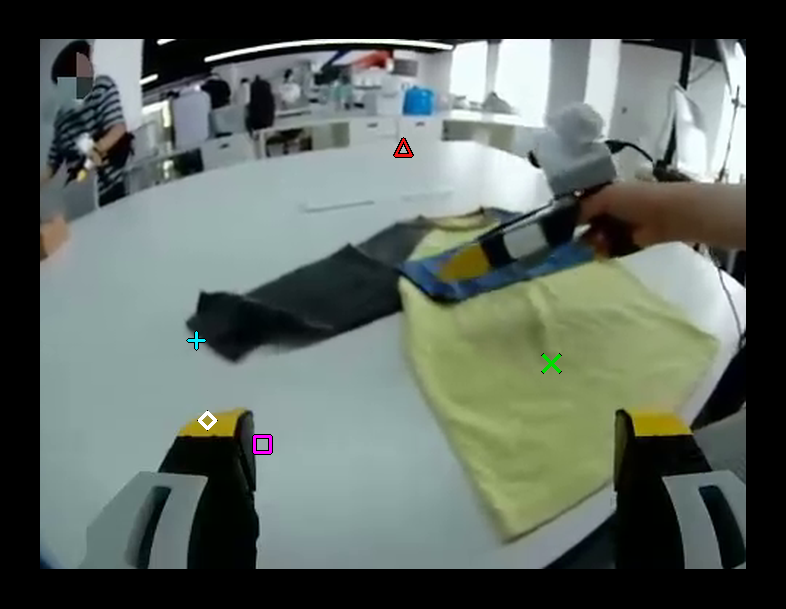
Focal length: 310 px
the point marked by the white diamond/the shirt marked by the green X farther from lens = the shirt marked by the green X
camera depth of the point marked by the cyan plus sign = 11 inches
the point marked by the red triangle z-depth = 40 inches
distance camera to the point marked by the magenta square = 8 inches
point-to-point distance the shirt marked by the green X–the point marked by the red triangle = 39 inches
